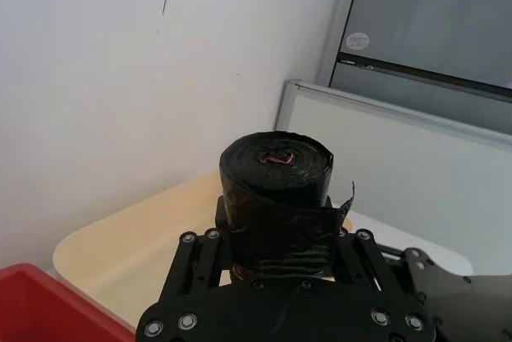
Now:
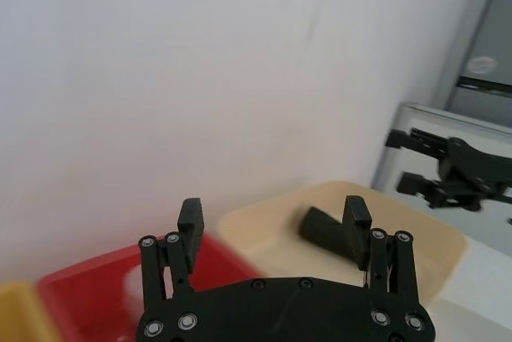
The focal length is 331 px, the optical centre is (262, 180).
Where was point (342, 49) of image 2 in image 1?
[210, 17]
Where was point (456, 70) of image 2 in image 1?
[335, 46]
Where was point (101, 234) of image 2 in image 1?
out of view
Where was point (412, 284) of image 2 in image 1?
on the gripper
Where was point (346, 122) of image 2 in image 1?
[226, 103]
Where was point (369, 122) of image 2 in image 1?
[253, 102]
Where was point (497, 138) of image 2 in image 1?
[375, 113]
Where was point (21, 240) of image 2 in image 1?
out of view
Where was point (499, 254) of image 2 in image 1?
[382, 223]
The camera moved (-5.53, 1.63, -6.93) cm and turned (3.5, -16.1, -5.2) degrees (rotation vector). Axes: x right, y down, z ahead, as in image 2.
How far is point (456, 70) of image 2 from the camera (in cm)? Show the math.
Same point in image 1: (335, 46)
Lens distortion: small
Corrected for the turn = (335, 46) rotated by (-3.5, 16.1, 5.2) degrees = (451, 67)
Shift in x = 451 - 456 = -5 px, too small to triangulate
Depth ≈ 92.9 cm
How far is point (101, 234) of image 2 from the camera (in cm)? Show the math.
Same point in image 1: out of view, so can't triangulate
Depth ≈ 36.6 cm
